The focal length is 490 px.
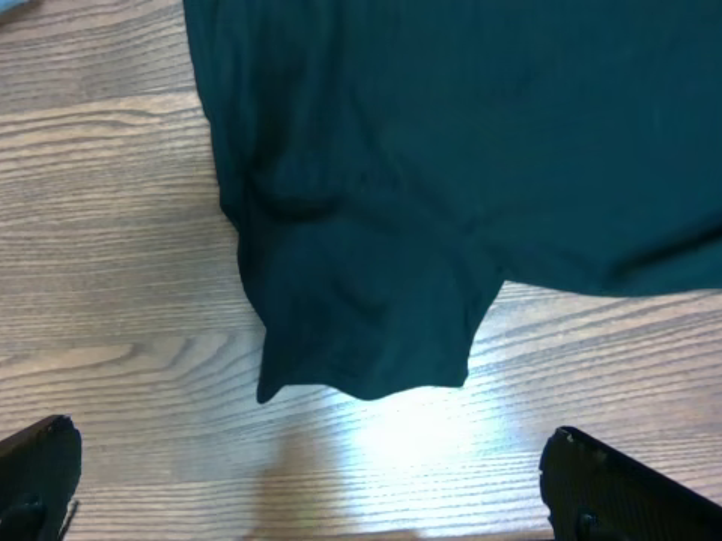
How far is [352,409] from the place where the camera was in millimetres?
356

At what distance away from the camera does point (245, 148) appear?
297mm

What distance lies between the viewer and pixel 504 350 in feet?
1.148

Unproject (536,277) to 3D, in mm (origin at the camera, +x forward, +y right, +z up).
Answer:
(335, 115, -4)

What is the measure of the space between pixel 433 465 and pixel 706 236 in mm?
240

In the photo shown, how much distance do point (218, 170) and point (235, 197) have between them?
0.064 feet

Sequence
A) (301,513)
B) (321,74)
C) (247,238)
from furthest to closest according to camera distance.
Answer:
(301,513) → (247,238) → (321,74)

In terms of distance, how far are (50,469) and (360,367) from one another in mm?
271

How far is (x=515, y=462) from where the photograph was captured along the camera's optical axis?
378 mm

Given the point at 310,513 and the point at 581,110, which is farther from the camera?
the point at 310,513

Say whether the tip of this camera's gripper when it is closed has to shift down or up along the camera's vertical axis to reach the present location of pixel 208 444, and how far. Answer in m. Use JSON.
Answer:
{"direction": "down", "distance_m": 0.097}

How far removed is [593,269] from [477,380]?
0.107m

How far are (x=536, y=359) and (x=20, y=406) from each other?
378 mm

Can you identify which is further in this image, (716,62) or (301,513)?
(301,513)

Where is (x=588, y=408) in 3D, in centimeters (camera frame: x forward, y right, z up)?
(36.7, 16.3, -9.9)

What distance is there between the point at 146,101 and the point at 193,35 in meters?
0.049

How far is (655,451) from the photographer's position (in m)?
0.382

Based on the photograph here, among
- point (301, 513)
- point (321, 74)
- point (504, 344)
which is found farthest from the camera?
point (301, 513)

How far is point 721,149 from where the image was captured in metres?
0.318

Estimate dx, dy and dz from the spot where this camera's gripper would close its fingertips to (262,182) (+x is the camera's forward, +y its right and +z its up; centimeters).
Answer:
(20.9, -5.2, 8.9)

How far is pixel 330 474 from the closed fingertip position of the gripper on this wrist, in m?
0.303

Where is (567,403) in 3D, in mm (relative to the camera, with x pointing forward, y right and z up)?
(365, 148, -96)

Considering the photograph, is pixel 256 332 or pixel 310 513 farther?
pixel 310 513

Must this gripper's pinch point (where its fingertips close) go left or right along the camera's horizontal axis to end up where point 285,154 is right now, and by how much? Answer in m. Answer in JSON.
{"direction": "left", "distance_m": 0.037}

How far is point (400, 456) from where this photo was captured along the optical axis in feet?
1.215

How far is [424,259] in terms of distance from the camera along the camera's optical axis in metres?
0.326

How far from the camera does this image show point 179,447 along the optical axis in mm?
357
